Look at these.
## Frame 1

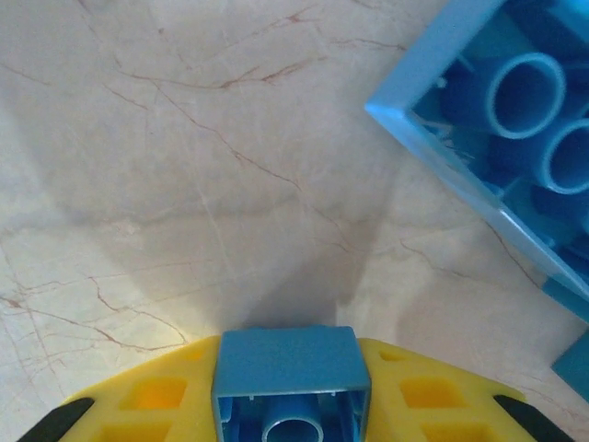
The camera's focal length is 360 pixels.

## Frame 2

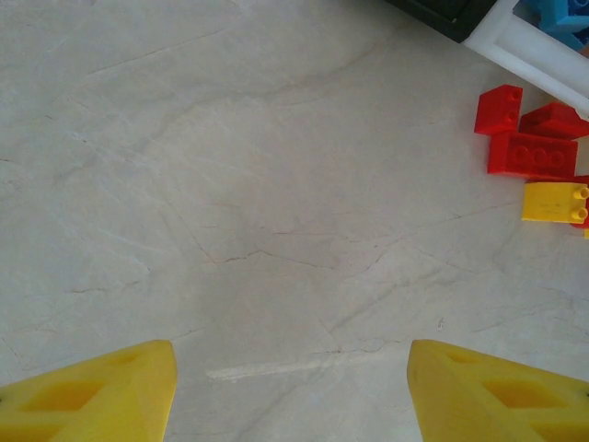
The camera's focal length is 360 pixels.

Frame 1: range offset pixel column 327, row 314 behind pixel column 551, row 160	1.1 inches.
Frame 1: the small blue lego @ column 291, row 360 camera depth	2.9 inches.
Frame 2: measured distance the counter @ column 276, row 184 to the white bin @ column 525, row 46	8.1 inches.
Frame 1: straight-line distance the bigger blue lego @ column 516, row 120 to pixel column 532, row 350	3.2 inches.
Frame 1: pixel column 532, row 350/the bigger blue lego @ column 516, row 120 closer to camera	The bigger blue lego @ column 516, row 120.
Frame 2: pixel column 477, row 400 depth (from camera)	2.4 inches.
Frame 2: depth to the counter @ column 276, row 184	10.8 inches.
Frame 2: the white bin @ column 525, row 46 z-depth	10.2 inches.
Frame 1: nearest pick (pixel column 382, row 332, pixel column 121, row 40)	Pixel column 121, row 40.
